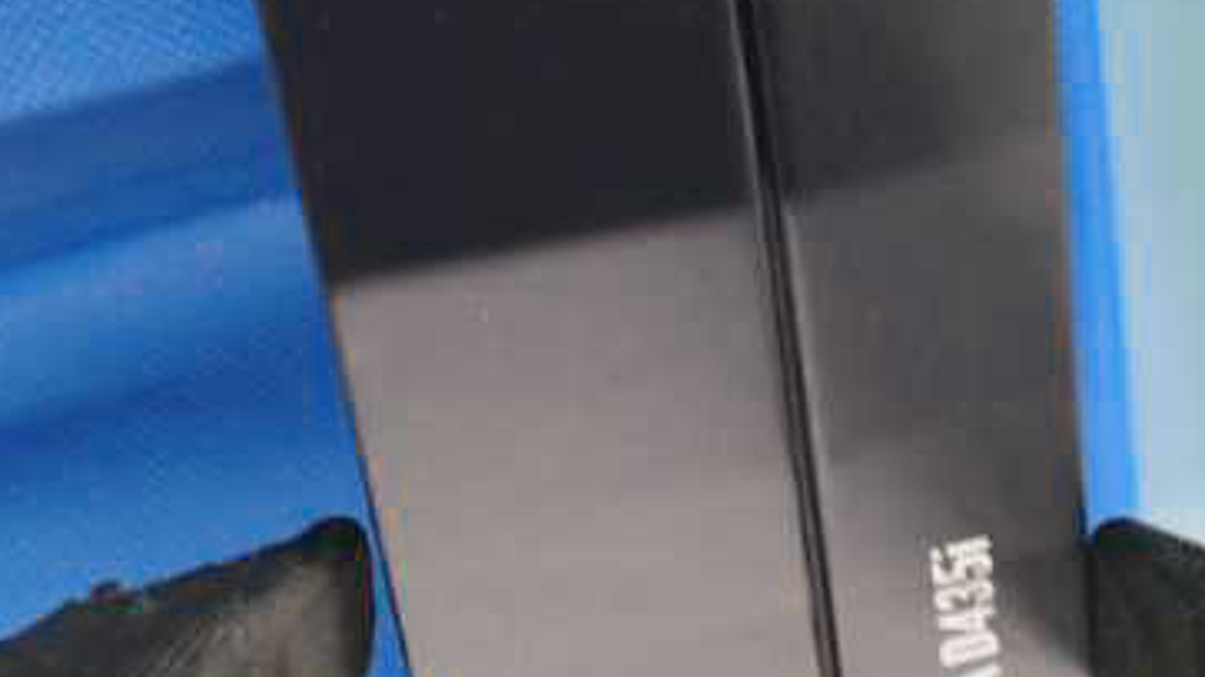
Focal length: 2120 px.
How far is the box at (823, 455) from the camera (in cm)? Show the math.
True size: about 5.1 cm
Opposite edges: (369, 487), (1078, 438)
Size in pixels = sqrt((1078 - 369)^2 + (487 - 438)^2) = 711 px
Depth = focal length * true size / size in pixels = 2120 * 5.1 / 711 = 15.2 cm
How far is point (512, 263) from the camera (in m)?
0.143
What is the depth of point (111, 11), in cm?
21.9
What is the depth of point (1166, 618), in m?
0.141
